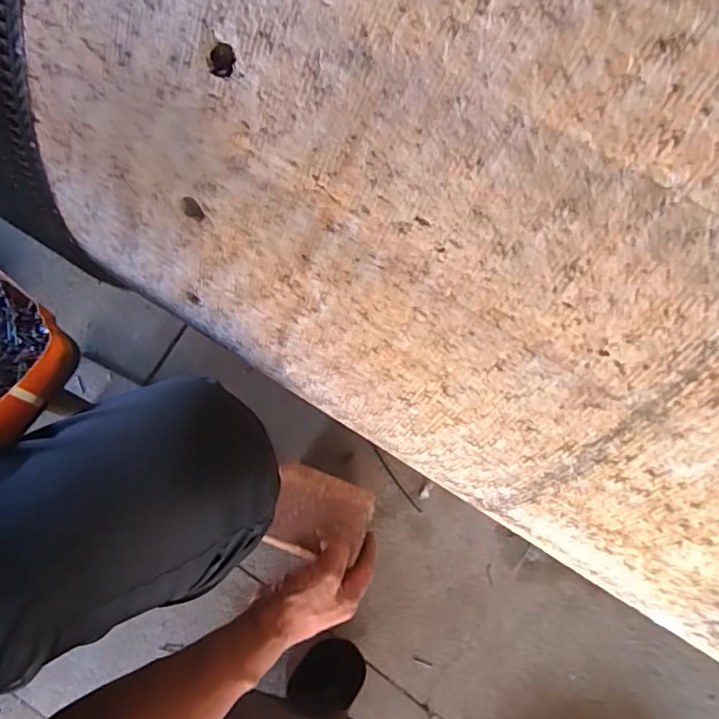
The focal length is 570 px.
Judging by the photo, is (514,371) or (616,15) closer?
(616,15)

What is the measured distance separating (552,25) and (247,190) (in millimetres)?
149

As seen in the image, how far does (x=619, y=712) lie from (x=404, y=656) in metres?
0.295

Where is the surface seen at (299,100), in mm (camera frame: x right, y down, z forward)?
(-29, -116, 258)

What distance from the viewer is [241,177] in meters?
0.288

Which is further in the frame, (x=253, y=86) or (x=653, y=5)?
(x=253, y=86)

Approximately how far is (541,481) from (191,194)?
257 mm

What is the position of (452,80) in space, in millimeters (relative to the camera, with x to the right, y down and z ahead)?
(35, -112, 239)

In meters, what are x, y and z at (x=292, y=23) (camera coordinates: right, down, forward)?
(-0.030, -0.142, 0.245)

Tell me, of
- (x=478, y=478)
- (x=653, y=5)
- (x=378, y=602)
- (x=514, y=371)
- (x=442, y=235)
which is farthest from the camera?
(x=378, y=602)

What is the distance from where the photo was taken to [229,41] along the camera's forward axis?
256mm

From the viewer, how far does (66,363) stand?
421mm

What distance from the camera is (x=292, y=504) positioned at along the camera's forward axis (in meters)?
0.580

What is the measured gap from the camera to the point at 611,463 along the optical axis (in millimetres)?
306

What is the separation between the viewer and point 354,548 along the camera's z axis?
57.5cm

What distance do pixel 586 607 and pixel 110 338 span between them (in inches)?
30.73

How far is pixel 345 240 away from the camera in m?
0.287

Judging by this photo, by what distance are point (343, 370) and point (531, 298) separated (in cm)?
12.9

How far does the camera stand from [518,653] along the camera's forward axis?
790 mm

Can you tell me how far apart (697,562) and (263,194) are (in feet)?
1.008

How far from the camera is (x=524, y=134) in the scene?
0.240m

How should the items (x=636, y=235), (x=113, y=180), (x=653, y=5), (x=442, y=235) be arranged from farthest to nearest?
(x=113, y=180)
(x=442, y=235)
(x=636, y=235)
(x=653, y=5)

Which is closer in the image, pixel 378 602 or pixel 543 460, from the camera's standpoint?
pixel 543 460
